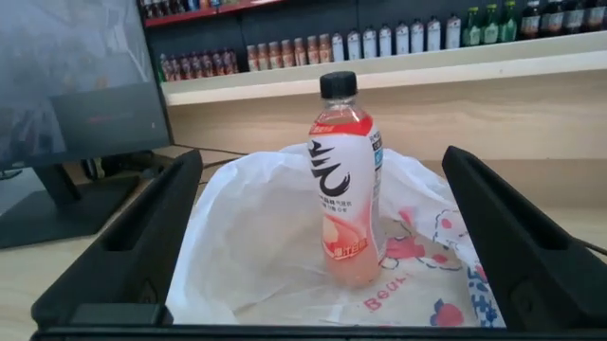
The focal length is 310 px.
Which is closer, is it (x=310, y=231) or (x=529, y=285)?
(x=529, y=285)

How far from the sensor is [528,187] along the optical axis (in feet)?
1.411

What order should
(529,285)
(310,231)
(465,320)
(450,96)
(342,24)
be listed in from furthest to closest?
(342,24), (450,96), (310,231), (465,320), (529,285)

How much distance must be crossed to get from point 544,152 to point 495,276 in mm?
514

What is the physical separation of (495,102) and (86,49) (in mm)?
622

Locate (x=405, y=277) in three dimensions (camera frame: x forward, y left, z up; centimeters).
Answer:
(32.7, -10.9, -11.3)

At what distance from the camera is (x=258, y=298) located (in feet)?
1.054

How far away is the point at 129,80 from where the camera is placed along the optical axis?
0.473 meters

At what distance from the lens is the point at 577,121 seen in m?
0.451

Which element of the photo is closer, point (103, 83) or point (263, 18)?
point (103, 83)

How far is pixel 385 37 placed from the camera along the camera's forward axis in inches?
66.14

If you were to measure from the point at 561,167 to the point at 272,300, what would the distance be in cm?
46.2

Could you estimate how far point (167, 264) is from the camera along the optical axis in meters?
0.089

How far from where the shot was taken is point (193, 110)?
0.618 meters

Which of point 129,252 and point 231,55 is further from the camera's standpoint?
point 231,55

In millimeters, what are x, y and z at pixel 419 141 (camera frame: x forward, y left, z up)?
(532, -202, 49)

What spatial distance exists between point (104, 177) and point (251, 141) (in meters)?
0.329

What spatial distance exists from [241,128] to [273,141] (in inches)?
2.71

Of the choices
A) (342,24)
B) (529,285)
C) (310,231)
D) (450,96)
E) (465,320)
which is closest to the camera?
(529,285)

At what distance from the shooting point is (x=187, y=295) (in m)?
0.223

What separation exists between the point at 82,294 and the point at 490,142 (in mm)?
563

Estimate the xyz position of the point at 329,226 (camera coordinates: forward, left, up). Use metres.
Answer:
(0.302, -0.027, -0.055)

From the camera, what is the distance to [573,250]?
0.073m
